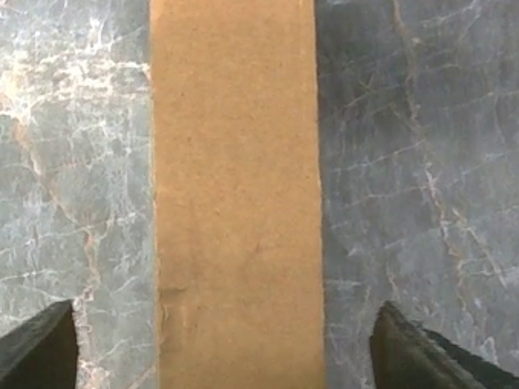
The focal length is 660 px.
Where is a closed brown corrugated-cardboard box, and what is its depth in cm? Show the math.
Pixel: (236, 100)
Edge pixels: (155, 239), (320, 235)
Apparent size = √((320 − 155)² + (239 − 235)²) = 165 px
Actual size ≈ 2.9 cm
Depth = focal length × actual size / apparent size = 660 × 2.9 / 165 = 11.6 cm
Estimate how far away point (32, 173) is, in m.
0.25
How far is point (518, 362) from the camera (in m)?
0.25
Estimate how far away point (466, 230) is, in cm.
25.5
